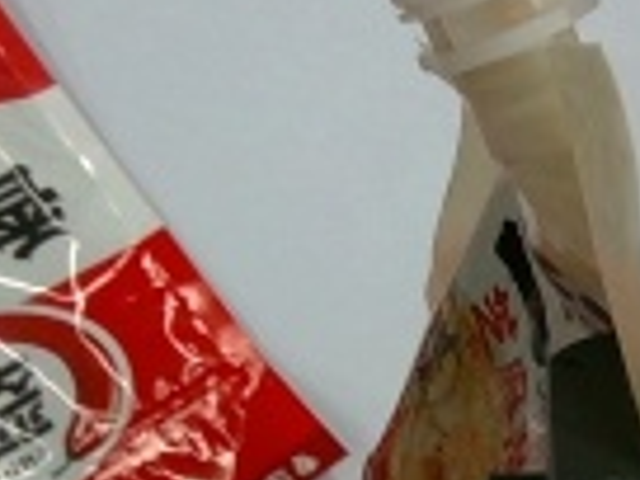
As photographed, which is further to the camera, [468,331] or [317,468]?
[317,468]

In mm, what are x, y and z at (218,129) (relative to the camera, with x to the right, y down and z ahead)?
(-32, -37, 377)

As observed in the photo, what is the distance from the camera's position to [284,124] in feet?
1.247

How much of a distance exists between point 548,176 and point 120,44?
12.23 inches

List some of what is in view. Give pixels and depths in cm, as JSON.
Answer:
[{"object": "spouted pouch", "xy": [515, 294], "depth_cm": 11.6}]

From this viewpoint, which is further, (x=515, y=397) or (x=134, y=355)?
(x=134, y=355)

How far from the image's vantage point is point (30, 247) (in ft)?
1.145

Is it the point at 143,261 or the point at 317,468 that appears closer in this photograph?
the point at 317,468

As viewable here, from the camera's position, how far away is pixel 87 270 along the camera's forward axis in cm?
35.0

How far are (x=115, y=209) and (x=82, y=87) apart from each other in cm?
4.6

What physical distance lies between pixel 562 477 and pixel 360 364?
0.904 ft

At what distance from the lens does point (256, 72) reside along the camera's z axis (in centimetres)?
38.6

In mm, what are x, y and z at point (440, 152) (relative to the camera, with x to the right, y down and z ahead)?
(45, -32, 383)

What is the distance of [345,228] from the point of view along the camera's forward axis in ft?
1.209

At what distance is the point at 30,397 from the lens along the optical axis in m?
0.330

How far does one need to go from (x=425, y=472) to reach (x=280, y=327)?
189 millimetres

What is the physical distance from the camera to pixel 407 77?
1.288 feet

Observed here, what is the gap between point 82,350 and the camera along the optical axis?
339 millimetres
